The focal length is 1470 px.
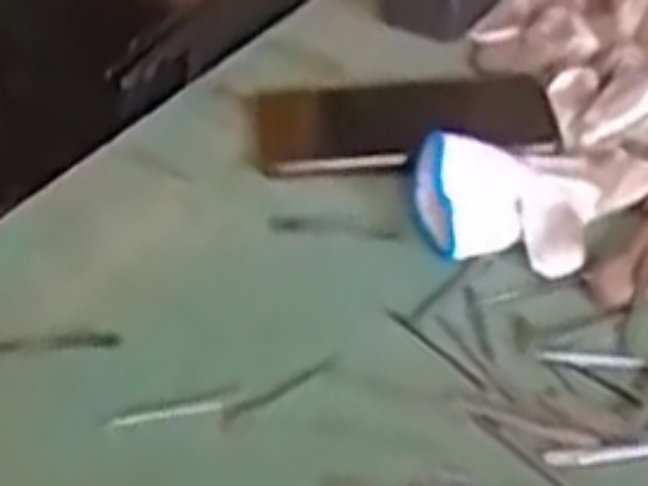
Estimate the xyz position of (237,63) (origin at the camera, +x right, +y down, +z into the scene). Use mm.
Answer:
(-52, -109, 890)

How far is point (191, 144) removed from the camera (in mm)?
834

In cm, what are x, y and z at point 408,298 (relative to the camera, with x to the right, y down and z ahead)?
(4.1, 2.7, 73.5)

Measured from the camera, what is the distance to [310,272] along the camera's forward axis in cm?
74.8

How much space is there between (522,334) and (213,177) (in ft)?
0.65

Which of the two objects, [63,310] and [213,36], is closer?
[63,310]

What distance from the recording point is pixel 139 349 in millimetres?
708

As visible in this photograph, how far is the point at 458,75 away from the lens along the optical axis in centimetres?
89.8

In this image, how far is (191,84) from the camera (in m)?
0.88

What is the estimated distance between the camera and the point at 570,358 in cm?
70.1

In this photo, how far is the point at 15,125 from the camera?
181.6 cm

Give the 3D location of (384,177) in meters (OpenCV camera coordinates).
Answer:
(0.033, -0.036, 0.811)

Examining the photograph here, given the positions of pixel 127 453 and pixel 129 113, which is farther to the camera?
pixel 129 113

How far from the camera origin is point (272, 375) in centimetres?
69.1

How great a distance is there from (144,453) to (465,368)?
155 mm

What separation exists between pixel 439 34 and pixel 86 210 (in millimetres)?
271

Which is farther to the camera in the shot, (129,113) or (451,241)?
(129,113)

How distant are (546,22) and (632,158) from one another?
151mm

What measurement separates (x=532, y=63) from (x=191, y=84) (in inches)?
8.11

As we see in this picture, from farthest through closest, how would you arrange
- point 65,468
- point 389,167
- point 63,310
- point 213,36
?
point 213,36 > point 389,167 > point 63,310 > point 65,468

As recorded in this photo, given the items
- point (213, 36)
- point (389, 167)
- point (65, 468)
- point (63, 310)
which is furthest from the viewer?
point (213, 36)

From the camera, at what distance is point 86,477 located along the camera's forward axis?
0.65 meters

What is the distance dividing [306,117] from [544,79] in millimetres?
145
